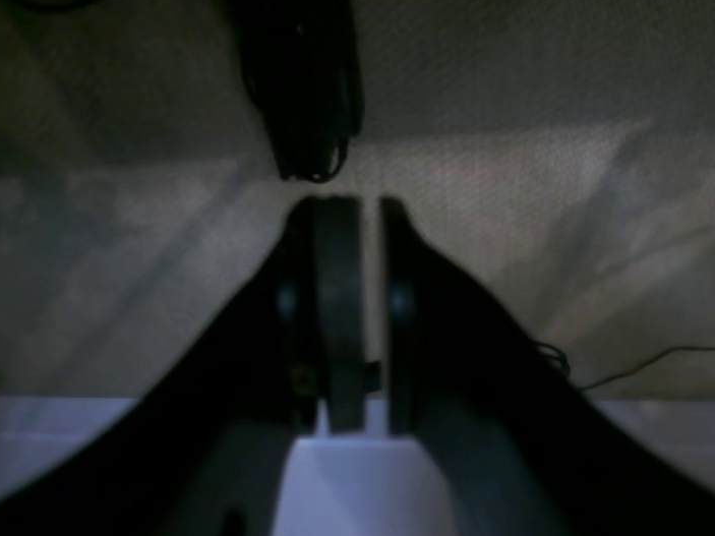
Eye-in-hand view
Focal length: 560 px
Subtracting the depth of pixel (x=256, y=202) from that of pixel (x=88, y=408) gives 16.2 in.
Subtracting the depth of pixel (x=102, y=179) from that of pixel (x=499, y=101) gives -5.2 in.
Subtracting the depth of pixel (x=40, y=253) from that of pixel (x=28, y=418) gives 12.7 in.
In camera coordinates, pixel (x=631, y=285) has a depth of 32.4 in.
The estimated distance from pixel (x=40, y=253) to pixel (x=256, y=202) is 14.7 in.
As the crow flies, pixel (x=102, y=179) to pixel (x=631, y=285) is 30.3 in.
